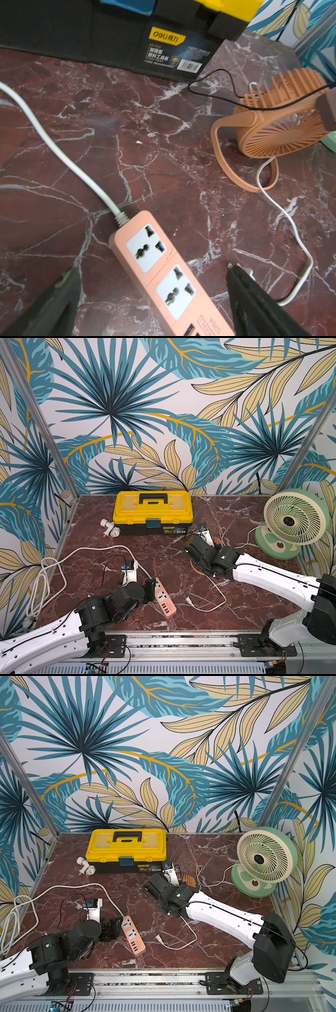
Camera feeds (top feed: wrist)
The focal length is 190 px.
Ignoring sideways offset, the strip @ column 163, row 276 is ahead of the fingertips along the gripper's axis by 61 mm.
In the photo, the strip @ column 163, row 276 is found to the right of the gripper.
